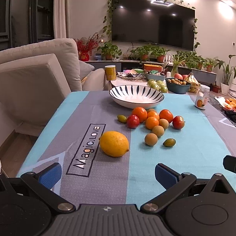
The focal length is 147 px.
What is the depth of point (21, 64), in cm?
51.0
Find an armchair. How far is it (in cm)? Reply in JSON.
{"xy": [29, 78], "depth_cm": 55.0}
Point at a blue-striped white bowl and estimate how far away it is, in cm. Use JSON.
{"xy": [136, 96], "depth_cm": 50.7}
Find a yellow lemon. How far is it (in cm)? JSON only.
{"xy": [114, 143], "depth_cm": 24.7}
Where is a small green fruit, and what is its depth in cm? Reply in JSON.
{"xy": [169, 142], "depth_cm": 27.8}
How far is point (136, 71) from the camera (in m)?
1.281
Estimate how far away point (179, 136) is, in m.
0.316
